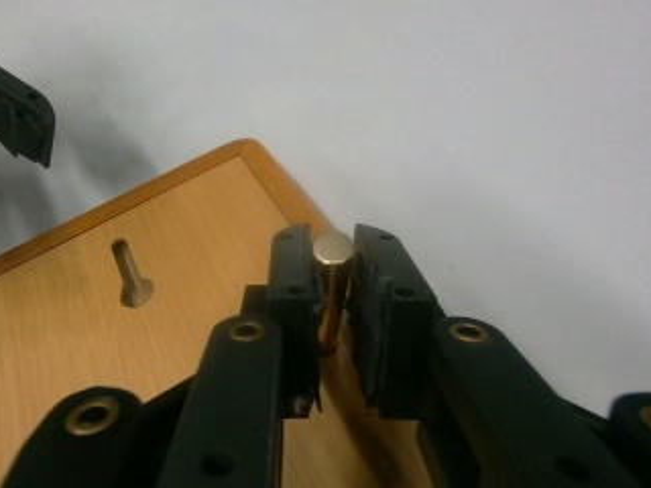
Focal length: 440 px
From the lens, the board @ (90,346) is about 115 mm away.
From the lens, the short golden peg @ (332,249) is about 86 mm away.
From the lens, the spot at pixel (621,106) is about 179 mm away.
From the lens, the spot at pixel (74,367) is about 112 mm away.
